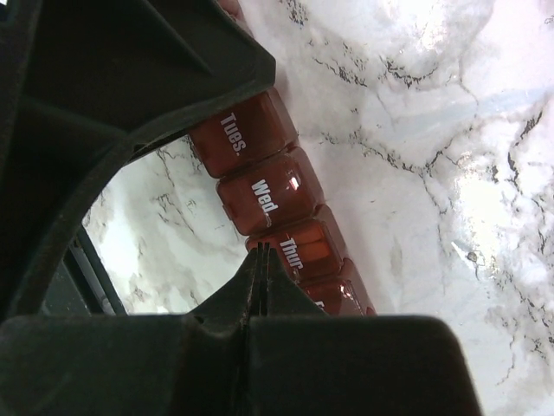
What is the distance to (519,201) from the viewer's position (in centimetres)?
13.4

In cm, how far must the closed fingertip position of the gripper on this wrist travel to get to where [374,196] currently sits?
5.5

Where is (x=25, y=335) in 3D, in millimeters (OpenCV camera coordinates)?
(-25, 12, 32)

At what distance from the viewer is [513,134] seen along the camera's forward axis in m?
0.127

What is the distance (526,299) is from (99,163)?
0.560ft

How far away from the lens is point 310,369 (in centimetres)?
3.0

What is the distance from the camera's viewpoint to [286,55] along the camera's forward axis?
0.471ft

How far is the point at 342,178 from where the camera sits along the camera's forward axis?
0.154 metres

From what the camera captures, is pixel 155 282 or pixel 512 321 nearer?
pixel 512 321

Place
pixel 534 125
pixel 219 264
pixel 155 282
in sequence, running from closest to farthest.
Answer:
pixel 534 125
pixel 219 264
pixel 155 282

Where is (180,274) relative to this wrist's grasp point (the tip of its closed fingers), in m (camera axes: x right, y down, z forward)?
(-0.054, 0.019, 0.056)

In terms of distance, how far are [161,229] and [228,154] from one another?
82mm

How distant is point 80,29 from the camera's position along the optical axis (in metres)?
0.070

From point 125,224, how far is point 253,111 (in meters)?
0.121

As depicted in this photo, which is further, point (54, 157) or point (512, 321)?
point (512, 321)

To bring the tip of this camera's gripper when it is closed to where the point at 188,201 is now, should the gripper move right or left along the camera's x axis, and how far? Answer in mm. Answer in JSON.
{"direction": "left", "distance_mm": 43}

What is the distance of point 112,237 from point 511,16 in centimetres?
22.5

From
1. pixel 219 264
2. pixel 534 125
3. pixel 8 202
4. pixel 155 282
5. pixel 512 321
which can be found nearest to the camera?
pixel 8 202

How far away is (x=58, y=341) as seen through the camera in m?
0.032

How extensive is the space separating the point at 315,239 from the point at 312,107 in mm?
57

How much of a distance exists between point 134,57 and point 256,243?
0.090 meters

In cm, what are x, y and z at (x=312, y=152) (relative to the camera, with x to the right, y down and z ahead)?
(1.5, -2.6, 15.4)

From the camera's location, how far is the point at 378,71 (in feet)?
0.441

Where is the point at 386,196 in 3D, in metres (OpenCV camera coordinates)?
(0.047, -0.006, 0.150)

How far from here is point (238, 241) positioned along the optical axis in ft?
0.602

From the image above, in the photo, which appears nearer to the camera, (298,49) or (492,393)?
(298,49)

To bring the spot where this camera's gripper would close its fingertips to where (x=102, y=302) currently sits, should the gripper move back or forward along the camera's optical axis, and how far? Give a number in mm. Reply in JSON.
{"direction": "forward", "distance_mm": 97}
